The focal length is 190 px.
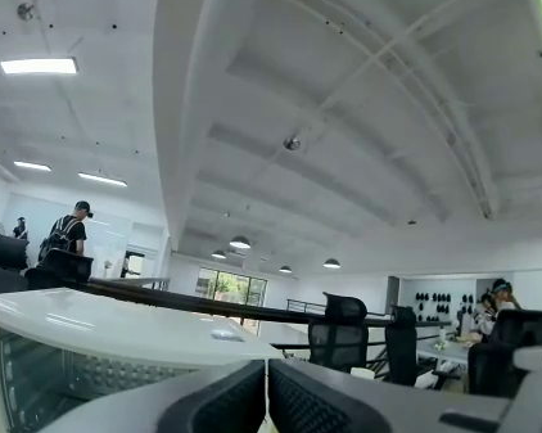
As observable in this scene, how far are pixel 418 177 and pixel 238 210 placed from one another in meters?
3.912

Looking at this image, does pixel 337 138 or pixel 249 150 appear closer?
pixel 337 138

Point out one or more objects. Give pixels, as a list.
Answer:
- oven (61, 362)

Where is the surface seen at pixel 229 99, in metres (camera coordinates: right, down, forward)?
(-0.542, -1.617, 2.546)

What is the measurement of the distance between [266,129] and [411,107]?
77.63 inches

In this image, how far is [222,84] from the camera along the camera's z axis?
7.400 ft

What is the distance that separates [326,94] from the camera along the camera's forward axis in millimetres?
2304

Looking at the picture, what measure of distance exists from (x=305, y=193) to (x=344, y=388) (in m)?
4.259

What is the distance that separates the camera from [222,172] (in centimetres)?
390.4

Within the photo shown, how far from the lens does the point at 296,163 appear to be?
140.62 inches

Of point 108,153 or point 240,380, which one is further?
point 108,153

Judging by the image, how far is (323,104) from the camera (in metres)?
2.424

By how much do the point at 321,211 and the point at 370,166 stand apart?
171.0 centimetres

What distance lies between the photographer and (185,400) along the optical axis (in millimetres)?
46

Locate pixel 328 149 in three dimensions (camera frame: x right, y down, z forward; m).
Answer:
(0.916, -1.102, 3.142)

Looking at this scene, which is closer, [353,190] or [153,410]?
[153,410]

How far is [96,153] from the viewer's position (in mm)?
3378

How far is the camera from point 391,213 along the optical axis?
14.606ft
